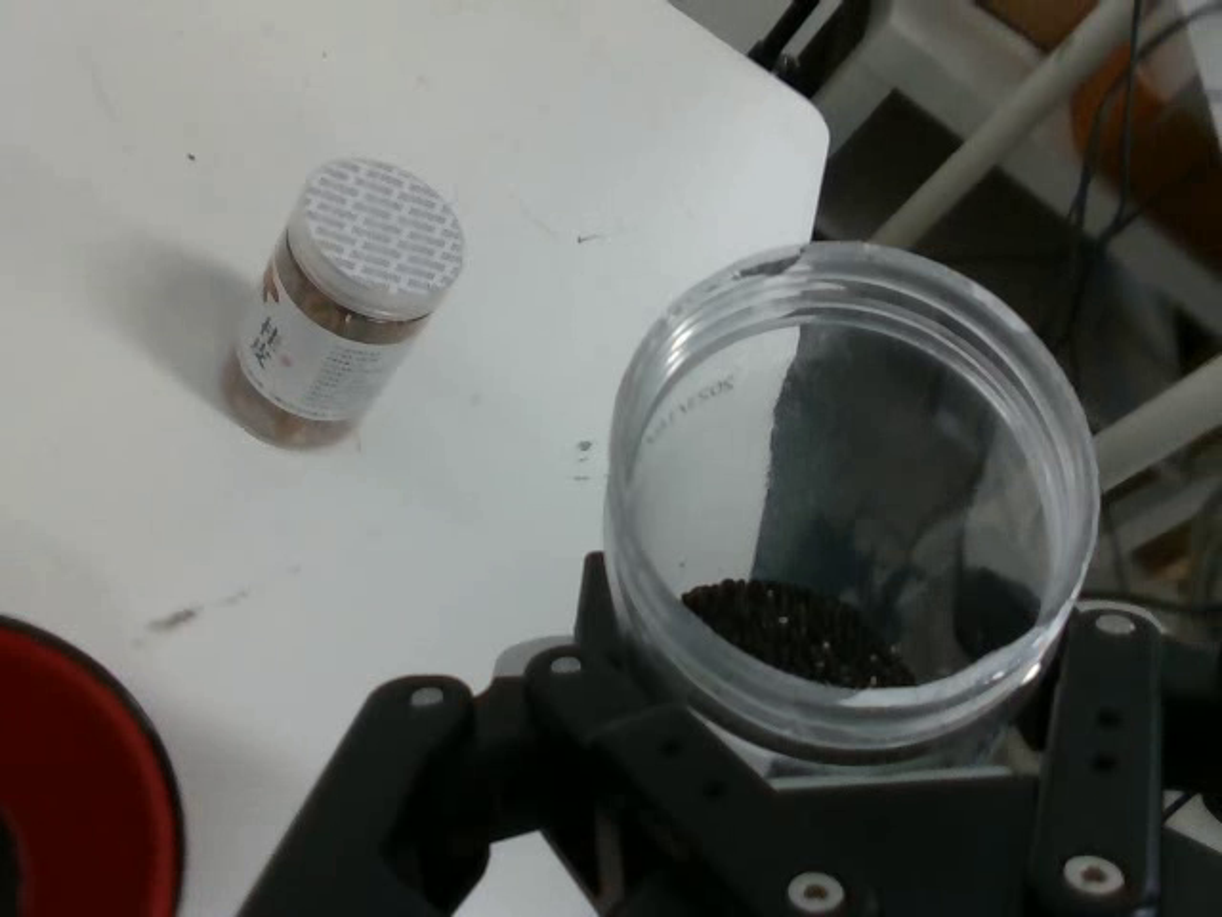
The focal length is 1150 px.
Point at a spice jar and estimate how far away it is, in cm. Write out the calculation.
Pixel: (367, 256)
Opposite edges: (267, 271), (407, 341)
Size in pixels = sqrt((407 - 267)^2 + (341 - 271)^2) = 157 px
True size: about 5.7 cm
Depth = focal length * true size / size in pixels = 1150 * 5.7 / 157 = 41.8 cm
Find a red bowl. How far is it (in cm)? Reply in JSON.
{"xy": [90, 810], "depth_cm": 35.5}
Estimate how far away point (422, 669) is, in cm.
47.9
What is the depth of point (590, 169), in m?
0.695
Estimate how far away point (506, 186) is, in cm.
65.0
